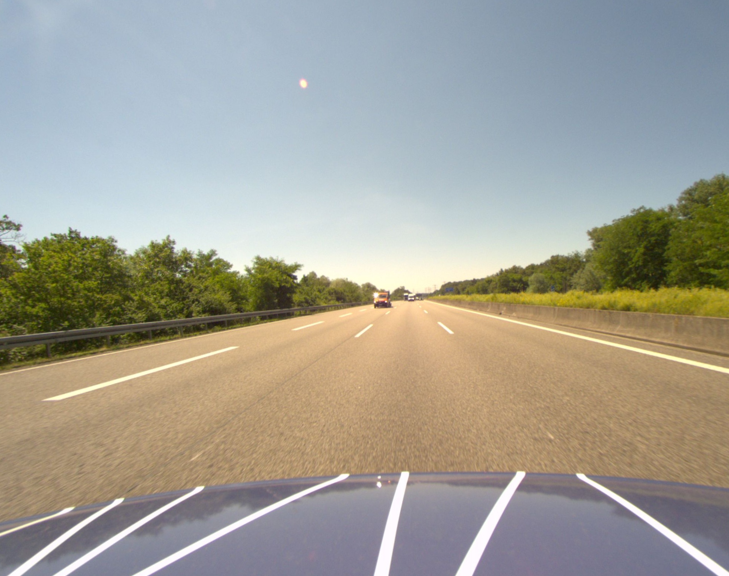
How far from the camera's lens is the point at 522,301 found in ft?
66.5

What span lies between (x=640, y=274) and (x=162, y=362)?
53.1 meters

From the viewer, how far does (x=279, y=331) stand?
745 inches

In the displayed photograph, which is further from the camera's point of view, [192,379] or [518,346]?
[518,346]

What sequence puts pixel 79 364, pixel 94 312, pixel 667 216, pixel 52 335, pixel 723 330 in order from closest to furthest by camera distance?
pixel 723 330 → pixel 79 364 → pixel 52 335 → pixel 94 312 → pixel 667 216

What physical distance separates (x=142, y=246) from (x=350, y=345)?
24.5m

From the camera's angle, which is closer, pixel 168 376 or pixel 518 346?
pixel 168 376

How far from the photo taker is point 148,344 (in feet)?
49.2

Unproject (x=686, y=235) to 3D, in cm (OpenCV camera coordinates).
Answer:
(3660, -598, 3472)

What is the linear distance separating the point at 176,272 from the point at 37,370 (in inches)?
682

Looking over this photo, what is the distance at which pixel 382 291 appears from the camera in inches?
2118

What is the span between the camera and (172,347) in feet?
45.9

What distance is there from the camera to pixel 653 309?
9.42 metres

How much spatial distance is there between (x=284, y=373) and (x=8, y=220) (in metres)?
57.4

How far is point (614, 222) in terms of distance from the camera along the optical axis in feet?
162

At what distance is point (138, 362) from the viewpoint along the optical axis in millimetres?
10763

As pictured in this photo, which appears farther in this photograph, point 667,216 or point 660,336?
point 667,216

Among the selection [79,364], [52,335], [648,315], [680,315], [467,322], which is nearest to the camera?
[680,315]

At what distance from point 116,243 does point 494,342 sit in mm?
19114

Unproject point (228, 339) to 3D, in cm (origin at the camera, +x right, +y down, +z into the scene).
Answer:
(-583, 232, 1581)

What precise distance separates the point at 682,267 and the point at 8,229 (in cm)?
8041

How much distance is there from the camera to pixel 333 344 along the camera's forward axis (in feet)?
40.1

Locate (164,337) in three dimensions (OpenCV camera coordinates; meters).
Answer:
(-9.69, 2.50, 18.23)
